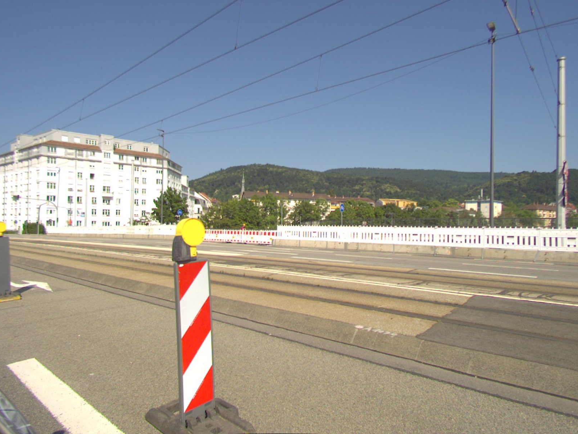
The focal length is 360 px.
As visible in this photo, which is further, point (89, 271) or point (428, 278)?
point (89, 271)

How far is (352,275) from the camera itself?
895 centimetres

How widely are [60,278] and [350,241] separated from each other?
1571 centimetres

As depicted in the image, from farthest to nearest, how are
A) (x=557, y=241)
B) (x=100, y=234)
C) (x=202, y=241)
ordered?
(x=100, y=234), (x=202, y=241), (x=557, y=241)

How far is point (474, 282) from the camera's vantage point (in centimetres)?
793

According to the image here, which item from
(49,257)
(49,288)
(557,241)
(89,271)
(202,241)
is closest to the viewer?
(49,288)

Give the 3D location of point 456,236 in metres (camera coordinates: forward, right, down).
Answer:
(17.99, 8.25, 0.94)

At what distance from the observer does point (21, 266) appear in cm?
1213

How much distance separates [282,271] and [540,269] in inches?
368

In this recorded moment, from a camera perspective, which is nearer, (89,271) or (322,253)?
(89,271)

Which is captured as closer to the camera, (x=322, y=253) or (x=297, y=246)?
(x=322, y=253)

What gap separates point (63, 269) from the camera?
33.5 feet

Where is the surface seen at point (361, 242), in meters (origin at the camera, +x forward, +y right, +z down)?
(21.15, 4.24, 1.44)

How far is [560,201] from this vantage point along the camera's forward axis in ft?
59.7

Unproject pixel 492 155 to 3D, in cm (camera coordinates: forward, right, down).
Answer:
(2027, 1124, -329)

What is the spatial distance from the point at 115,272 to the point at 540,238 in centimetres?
1663

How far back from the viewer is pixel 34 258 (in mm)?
13362

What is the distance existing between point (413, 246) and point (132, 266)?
555 inches

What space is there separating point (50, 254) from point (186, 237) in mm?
18320

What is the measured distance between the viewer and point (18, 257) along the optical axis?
1377 cm

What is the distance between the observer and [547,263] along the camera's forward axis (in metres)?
15.4

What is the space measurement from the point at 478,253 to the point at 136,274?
15.2m

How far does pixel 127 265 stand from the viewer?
36.3ft
